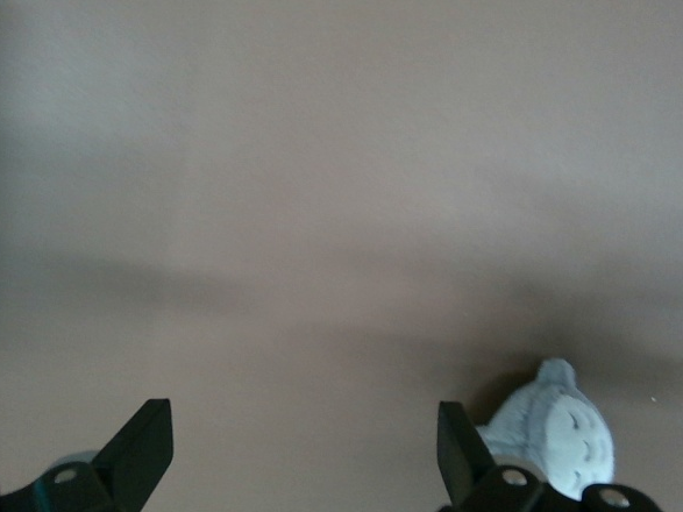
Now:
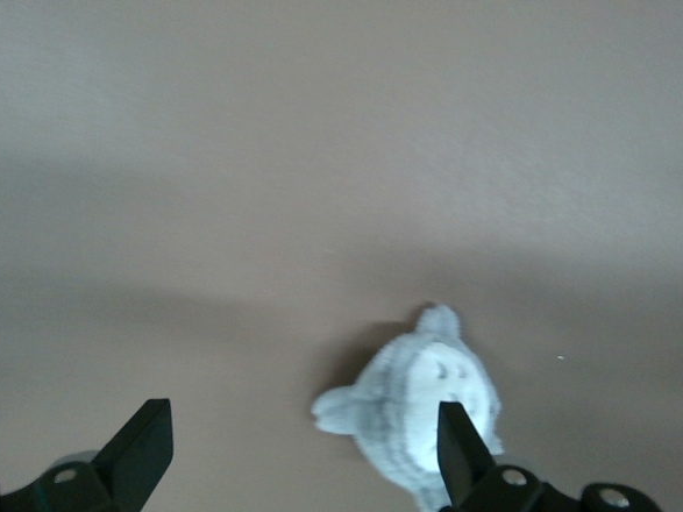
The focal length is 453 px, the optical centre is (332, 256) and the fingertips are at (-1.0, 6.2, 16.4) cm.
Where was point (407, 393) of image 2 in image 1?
[547, 442]
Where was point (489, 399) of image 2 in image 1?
[611, 445]
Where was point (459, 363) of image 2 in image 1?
[586, 414]
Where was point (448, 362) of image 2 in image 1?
[578, 413]
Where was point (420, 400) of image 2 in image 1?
[559, 448]
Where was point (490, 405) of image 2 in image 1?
[614, 450]
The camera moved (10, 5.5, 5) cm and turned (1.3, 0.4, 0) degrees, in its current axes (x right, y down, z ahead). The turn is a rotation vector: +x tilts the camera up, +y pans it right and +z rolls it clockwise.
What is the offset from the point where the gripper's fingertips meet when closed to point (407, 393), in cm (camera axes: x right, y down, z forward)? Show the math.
In image 1: (547, 442)
Lens distortion: small
Without the rotation = (547, 442) rotated by (-1.3, -0.4, 0) degrees = (545, 453)
Disparity in x = 545 - 407 = 138 px
Pixels from centre = 545 - 332 = 213 px
Depth = (focal length × move right - pixels from centre × move ahead) / disparity = (453 × 10 - 213 × 5) / 138 = (4530 - 1065) / 138 = 3465 / 138 = 25.1 cm
Right of the camera = (x - centre x) × depth / focal length = (407 - 332) × 25.1 / 453 = 4.2 cm
Down from the camera = (y - centre y) × depth / focal length = (393 - 256) × 25.1 / 453 = 7.6 cm
Offset = (right, down, depth) - fingertips = (4.2, 7.6, 25.1) - (-1.0, 6.2, 16.4) = (5.2, 1.4, 8.7) cm
If I closed now, would that point be between the fingertips? no
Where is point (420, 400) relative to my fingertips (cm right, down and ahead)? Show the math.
In image 1: (559, 448)
Lens distortion: small
Without the rotation = (559, 448) rotated by (-1.3, -0.4, 0) degrees = (557, 460)
Disparity in x = 557 - 420 = 137 px
Pixels from centre = 557 - 332 = 225 px
Depth = (focal length × move right - pixels from centre × move ahead) / disparity = (453 × 10 - 225 × 5) / 137 = (4530 - 1125) / 137 = 3405 / 137 = 24.9 cm
Right of the camera = (x - centre x) × depth / focal length = (420 - 332) × 24.9 / 453 = 4.8 cm
Down from the camera = (y - centre y) × depth / focal length = (400 - 256) × 24.9 / 453 = 7.9 cm
Offset = (right, down, depth) - fingertips = (4.8, 7.9, 24.9) - (-1.0, 6.2, 16.4) = (5.8, 1.7, 8.5) cm
If I closed now, would that point be between the fingertips? no
